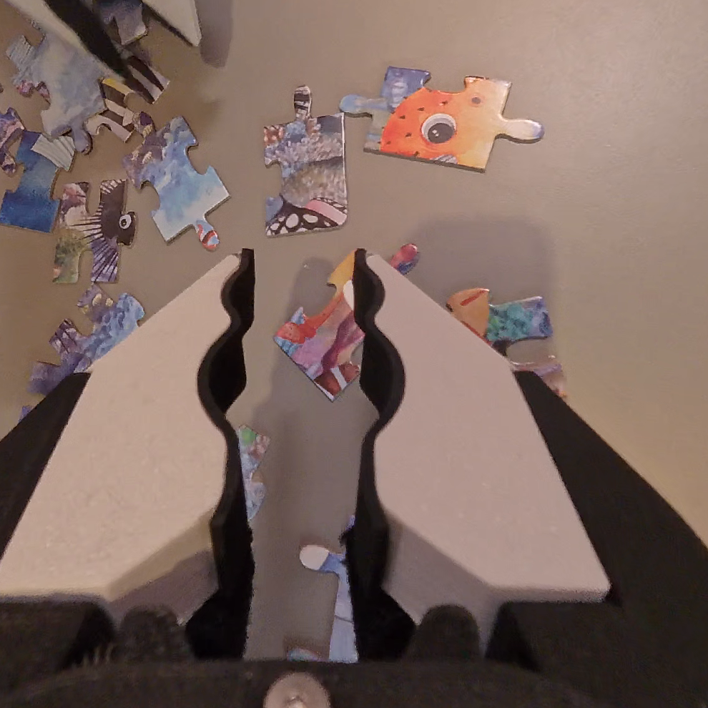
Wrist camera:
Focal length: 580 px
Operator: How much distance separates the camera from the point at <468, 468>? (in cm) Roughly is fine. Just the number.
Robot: 8
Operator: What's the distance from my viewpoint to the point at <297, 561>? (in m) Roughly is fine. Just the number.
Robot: 0.21
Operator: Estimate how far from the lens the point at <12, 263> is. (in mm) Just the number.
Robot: 255
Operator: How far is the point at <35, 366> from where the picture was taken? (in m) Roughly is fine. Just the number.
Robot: 0.25
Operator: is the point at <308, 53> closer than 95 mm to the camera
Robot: no
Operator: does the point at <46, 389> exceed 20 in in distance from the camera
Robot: no
